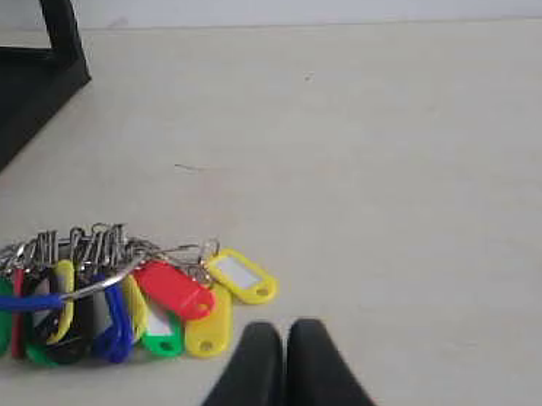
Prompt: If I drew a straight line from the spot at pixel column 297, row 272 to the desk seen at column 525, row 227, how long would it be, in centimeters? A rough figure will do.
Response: ~13 cm

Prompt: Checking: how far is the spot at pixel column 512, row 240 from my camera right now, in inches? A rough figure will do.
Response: ~16 in

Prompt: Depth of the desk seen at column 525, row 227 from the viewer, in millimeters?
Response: ~412 mm

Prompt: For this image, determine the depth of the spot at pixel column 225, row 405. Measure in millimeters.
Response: ~89 mm

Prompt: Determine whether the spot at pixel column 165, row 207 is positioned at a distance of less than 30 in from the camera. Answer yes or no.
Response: yes

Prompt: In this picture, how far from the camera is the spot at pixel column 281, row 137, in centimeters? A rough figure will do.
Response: ~51 cm

